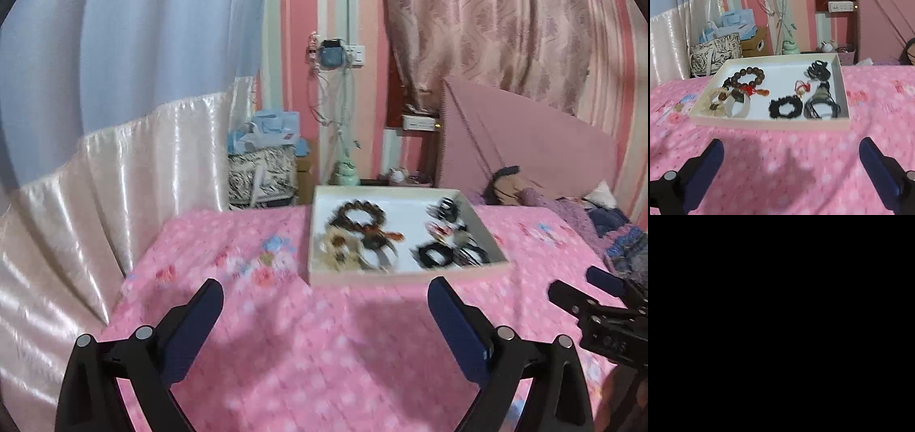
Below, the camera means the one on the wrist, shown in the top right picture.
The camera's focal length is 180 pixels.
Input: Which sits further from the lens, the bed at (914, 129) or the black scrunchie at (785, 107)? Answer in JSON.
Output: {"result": "black scrunchie"}
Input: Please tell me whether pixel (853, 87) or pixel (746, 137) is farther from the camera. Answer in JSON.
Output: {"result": "pixel (853, 87)"}
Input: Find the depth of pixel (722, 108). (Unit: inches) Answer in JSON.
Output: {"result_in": 15.0}
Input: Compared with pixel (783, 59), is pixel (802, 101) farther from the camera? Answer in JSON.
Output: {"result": false}
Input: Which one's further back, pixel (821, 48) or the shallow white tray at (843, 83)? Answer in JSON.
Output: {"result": "pixel (821, 48)"}
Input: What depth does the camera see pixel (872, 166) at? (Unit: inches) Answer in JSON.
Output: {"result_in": 3.5}
